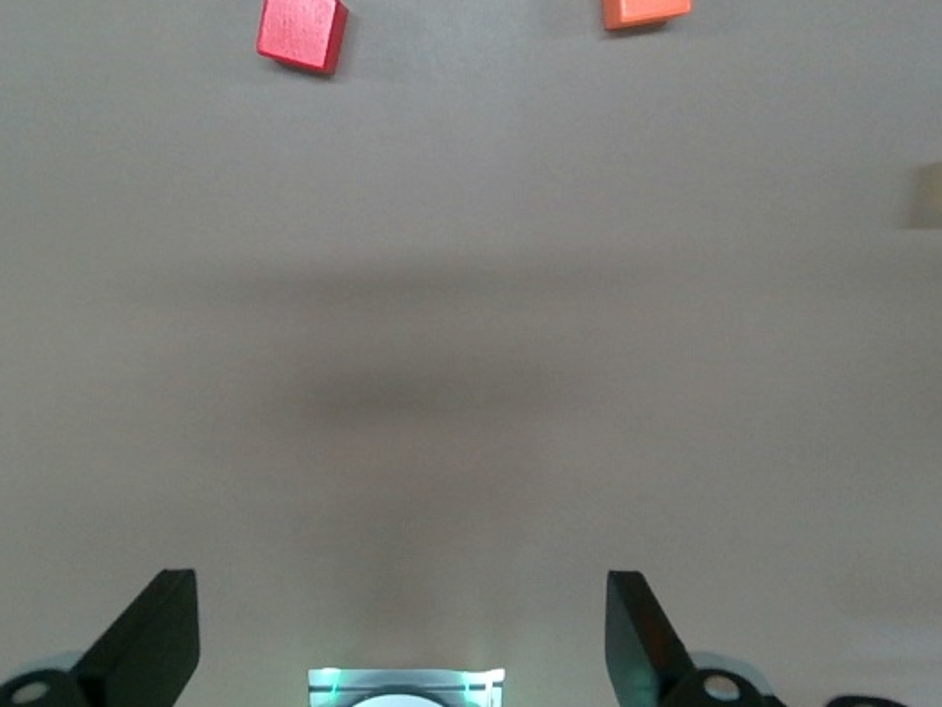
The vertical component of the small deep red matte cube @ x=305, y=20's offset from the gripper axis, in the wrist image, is 243 millimetres up.
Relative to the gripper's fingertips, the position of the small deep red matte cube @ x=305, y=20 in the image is higher.
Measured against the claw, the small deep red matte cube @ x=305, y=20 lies left.
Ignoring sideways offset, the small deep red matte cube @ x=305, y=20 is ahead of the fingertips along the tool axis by 332 millimetres.
